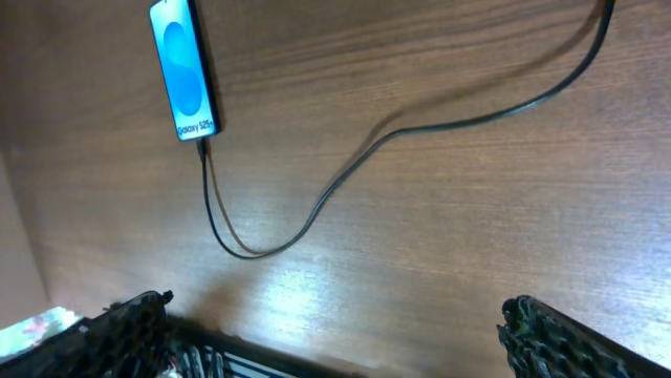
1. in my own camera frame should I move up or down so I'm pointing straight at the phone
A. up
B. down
A.
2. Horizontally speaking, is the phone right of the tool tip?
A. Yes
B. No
B.
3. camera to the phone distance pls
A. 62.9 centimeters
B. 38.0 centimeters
B.
